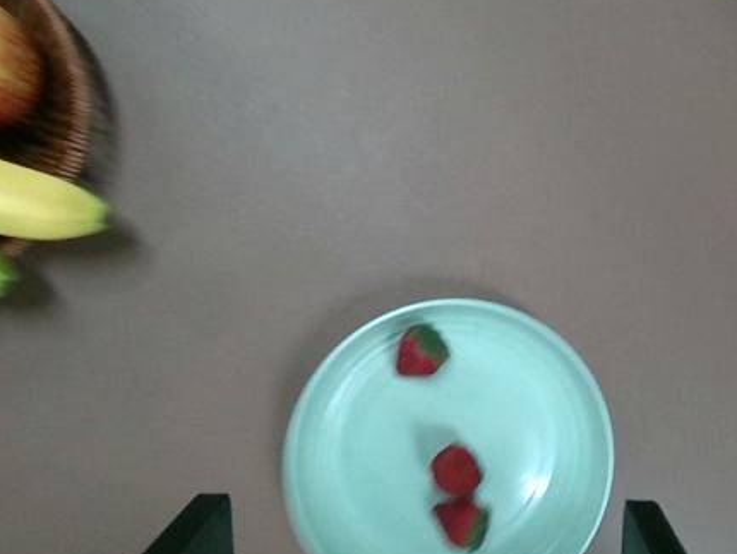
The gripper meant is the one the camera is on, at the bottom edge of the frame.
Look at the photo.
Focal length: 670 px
In this picture, the berries near (x=420, y=352) are left of the gripper or right?
A) right
B) left
B
distance gripper fingertips→the basket near (x=67, y=124)?
A) 29 inches
B) 13 inches
C) 44 inches
D) 20 inches
B
gripper has to go right for the plate near (x=359, y=458)?
A) Yes
B) No
B
I'm trying to aim at the banana near (x=2, y=192) — tell me the sideways and up/down shift.
A) right by 9 inches; up by 4 inches
B) left by 9 inches; down by 4 inches
C) right by 9 inches; down by 4 inches
D) left by 9 inches; up by 4 inches
D
How far is it, along the gripper's heading, from the fingertips to the berries near (x=420, y=352)?
A) 15 inches
B) 9 inches
B
What advance is still needed to bring the fingertips level with the banana near (x=2, y=192)?
A) 7 inches
B) 4 inches
A
I need the approach-axis distance from the fingertips to the plate near (x=359, y=458).
A) 10 inches
B) 5 inches
C) 7 inches
A
